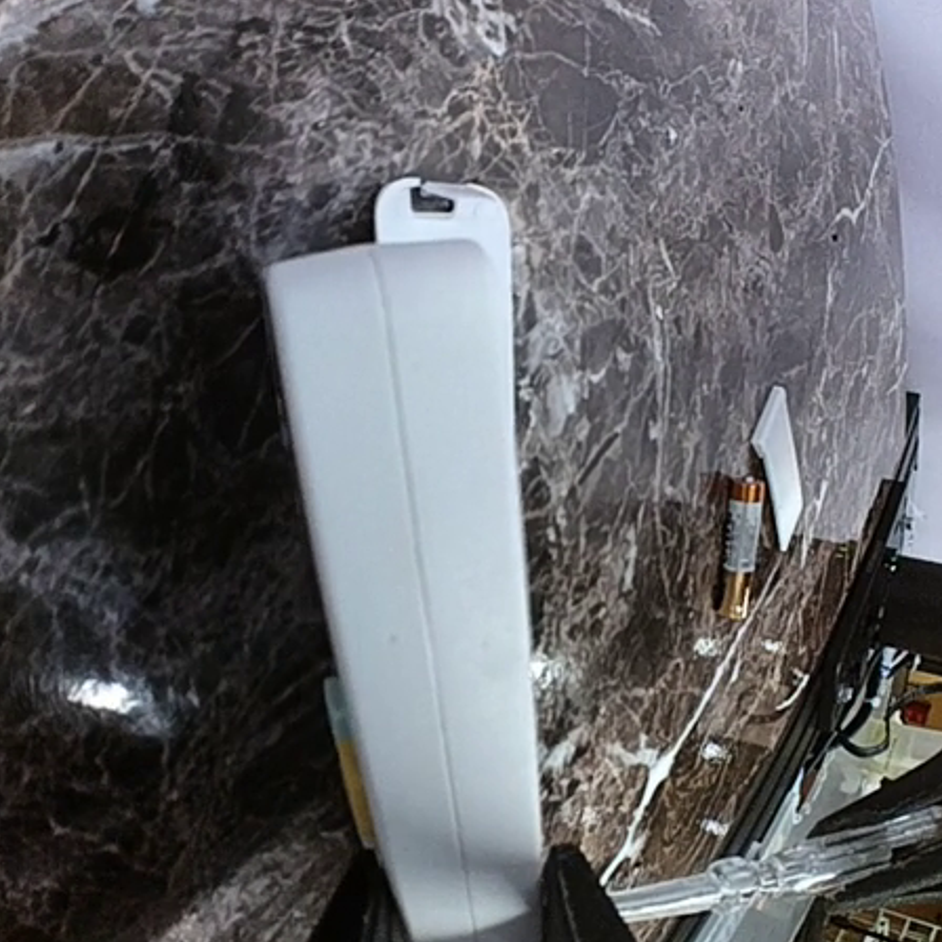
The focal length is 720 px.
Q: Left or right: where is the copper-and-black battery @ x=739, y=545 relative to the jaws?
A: right
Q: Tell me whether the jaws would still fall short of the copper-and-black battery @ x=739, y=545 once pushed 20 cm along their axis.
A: no
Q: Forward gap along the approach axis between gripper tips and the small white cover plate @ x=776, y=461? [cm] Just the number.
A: 15.3
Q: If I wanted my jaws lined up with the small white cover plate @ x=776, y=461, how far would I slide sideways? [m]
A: 0.107 to the right
